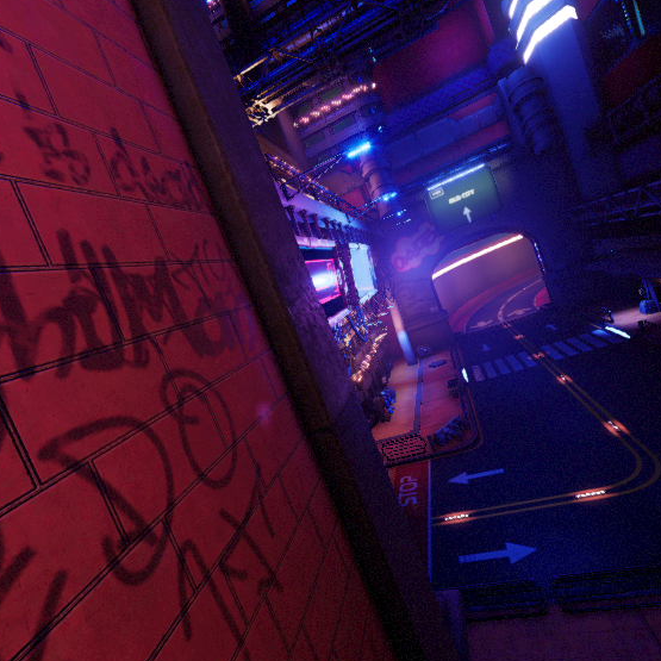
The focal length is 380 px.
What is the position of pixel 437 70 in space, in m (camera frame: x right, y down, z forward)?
(14.45, -35.15, 51.23)

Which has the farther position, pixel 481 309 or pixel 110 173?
pixel 481 309

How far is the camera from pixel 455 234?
45.0 metres

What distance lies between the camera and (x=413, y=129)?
4561cm

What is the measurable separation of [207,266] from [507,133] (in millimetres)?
50323

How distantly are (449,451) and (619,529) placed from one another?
9.90 meters

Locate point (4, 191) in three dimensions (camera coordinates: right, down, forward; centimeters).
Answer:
(-167, -72, 192)

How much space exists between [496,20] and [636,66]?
68.2ft

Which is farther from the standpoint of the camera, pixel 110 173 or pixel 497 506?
pixel 497 506

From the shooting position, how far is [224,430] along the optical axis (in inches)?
115

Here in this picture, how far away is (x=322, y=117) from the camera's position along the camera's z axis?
55.5m

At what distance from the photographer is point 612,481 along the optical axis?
16497 mm

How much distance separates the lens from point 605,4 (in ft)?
105

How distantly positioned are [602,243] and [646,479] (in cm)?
3079

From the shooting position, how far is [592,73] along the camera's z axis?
36.4 m

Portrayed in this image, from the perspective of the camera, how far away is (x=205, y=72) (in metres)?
4.06

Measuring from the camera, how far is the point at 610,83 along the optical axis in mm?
35048

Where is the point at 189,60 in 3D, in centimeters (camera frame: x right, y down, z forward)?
(-142, -273, 379)

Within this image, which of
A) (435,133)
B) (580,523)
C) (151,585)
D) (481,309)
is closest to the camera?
(151,585)

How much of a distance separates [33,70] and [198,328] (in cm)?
192

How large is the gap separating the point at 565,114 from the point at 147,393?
49903 mm

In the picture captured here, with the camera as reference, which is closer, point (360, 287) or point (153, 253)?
point (153, 253)

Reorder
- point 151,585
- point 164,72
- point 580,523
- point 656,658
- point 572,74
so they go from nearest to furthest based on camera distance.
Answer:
point 151,585 → point 164,72 → point 656,658 → point 580,523 → point 572,74
